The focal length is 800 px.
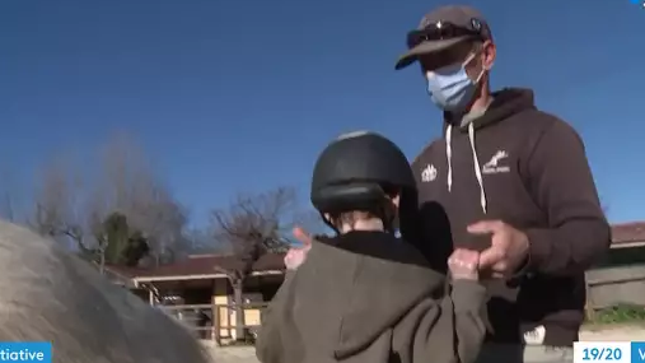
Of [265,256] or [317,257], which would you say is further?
[265,256]

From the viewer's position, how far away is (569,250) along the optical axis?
1.79 meters

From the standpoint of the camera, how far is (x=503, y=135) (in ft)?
6.80

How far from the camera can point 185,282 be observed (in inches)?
1117

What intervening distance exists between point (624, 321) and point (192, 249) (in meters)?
39.1

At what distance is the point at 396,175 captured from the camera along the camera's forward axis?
6.24 ft

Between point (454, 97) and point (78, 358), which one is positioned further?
point (454, 97)

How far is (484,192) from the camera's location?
207 centimetres

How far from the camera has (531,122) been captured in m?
2.05

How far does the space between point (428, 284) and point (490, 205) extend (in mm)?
348

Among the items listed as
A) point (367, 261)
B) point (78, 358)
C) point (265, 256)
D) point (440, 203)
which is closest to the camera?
point (78, 358)

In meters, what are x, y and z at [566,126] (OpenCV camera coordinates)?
(0.61, -0.14, 2.00)

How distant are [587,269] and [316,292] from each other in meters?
0.64

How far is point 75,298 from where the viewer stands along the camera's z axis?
153 centimetres

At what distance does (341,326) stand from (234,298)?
24299mm

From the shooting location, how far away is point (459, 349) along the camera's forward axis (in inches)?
66.4

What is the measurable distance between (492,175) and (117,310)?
98 cm

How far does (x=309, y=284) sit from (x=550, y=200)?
0.62 metres

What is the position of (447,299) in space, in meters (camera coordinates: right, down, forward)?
(0.27, 0.26, 1.76)

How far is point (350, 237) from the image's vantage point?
189 cm

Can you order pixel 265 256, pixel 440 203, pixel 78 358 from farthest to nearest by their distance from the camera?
pixel 265 256
pixel 440 203
pixel 78 358

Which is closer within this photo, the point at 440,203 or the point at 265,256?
the point at 440,203

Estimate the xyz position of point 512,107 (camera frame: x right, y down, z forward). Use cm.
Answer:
(50, -19, 211)
